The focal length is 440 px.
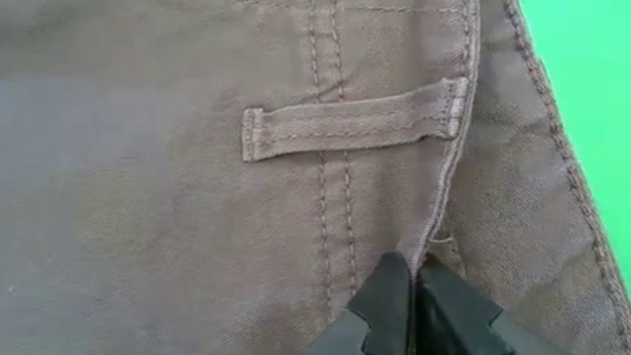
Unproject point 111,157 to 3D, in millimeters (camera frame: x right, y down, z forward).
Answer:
(-54, -5, 121)

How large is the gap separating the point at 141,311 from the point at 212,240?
0.03 meters

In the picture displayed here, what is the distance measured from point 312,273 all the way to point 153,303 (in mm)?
42

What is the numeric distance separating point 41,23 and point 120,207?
0.06m

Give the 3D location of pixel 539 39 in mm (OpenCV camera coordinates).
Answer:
(65, -40, 122)

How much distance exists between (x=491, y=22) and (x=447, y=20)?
1.2 cm

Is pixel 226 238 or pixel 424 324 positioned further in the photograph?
pixel 226 238

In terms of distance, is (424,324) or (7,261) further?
(7,261)

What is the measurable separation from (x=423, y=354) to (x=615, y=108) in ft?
0.29

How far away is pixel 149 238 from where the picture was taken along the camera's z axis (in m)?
0.12

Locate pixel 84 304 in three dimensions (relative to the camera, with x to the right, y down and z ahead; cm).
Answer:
(-5.9, 3.3, 11.6)

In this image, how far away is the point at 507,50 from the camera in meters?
0.11

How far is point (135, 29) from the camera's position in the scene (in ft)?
0.42

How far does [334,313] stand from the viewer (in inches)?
4.15

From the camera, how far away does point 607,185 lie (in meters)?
0.11

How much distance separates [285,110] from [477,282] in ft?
0.21

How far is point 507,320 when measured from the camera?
6.5cm

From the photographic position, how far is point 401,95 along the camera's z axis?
11.2 cm

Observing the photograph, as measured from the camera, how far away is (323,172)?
112mm

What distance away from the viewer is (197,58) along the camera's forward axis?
12.3 cm

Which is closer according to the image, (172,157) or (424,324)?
(424,324)
